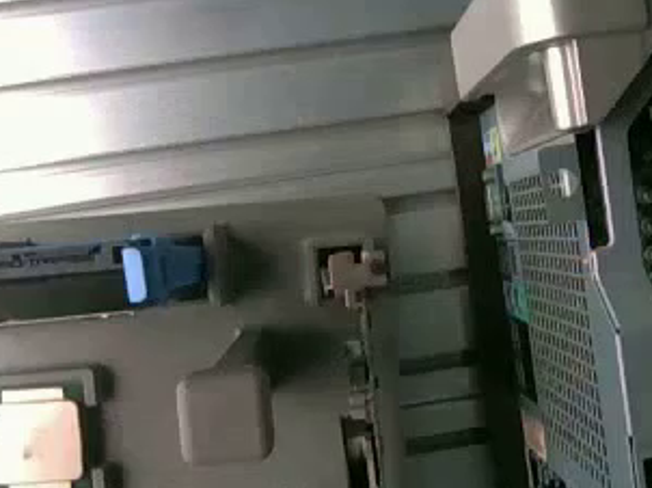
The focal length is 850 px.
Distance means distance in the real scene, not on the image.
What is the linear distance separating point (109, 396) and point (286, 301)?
0.225 ft

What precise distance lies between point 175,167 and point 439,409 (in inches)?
5.19

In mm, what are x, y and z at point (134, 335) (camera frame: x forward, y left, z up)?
(292, 65, -31)

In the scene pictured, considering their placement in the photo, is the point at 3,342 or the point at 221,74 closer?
the point at 3,342

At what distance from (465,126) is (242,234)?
8.9 cm

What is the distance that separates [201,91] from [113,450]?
0.430 feet

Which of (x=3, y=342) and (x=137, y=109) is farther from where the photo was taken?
(x=137, y=109)

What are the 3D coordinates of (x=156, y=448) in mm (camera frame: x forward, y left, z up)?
(292, 58, -70)

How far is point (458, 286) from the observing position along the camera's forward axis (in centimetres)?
31.5

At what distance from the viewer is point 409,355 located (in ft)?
1.024

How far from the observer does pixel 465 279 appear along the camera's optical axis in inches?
12.40

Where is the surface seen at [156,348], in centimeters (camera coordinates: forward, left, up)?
(29.2, 5.8, -3.6)

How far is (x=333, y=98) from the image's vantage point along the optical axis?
312 mm

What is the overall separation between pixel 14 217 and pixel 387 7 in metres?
0.157

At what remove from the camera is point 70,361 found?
0.964 feet

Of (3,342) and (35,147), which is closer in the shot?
(3,342)

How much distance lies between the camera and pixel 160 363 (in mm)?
292

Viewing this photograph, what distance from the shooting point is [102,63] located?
316 millimetres

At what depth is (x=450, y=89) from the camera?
31.2 cm

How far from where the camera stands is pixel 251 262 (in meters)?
0.293

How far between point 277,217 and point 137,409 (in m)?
0.081
